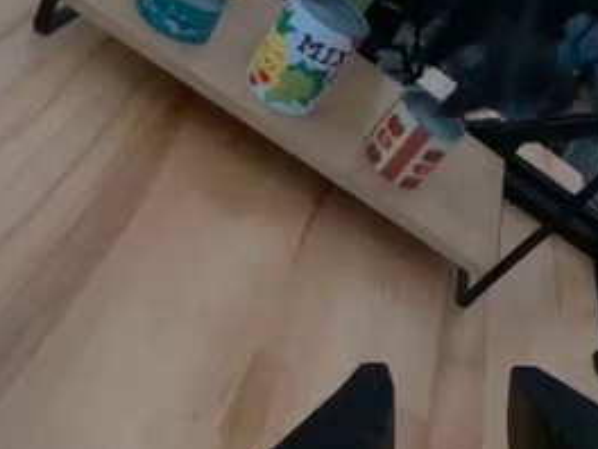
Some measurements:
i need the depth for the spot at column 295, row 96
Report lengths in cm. 59.4 centimetres.
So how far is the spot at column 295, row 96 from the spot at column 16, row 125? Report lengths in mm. It comes to 202 millimetres.
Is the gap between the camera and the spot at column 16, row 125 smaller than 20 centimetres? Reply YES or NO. NO.
